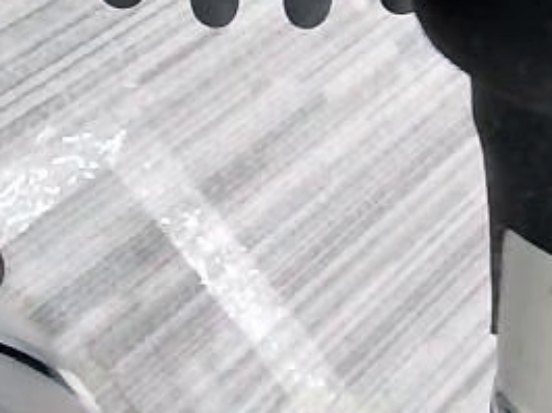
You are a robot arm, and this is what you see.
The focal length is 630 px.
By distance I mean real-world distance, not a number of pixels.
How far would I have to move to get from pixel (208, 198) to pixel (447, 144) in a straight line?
28.6 cm
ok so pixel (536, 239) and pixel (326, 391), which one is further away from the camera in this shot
pixel (326, 391)
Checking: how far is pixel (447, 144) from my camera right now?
71.7 cm
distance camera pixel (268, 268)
64.5 cm
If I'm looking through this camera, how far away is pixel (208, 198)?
63.0 cm
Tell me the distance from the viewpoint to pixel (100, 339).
59.1 cm
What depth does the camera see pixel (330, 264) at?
66.8 cm
